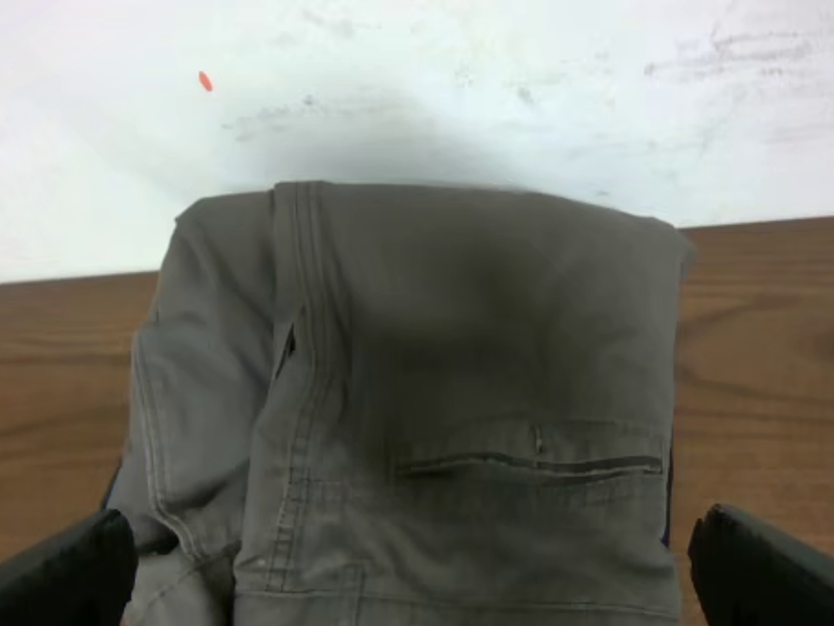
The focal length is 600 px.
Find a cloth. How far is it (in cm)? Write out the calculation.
Location: (393, 491)
Edge pixels: (133, 416), (671, 433)
Size in pixels = sqrt((671 - 133)**2 + (433 - 416)**2) = 538 px
Actual size ~ 25.0 cm
Distance = focal length * actual size / size in pixels = 600 * 25.0 / 538 = 27.9 cm
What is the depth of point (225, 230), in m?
0.31
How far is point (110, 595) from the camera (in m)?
0.09
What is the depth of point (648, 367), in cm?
29.1
